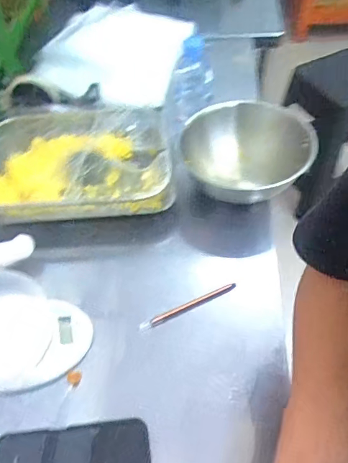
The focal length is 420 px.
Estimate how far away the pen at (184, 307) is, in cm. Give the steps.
Opposite edges: (139, 328), (236, 285)
True size parallel to the image plane ~ 13.7 cm
Apparent size = sqrt((236 - 139)**2 + (328 - 285)**2) = 106 px
Depth = focal length * true size / apparent size = 420 * 13.7 / 106 = 54.3 cm
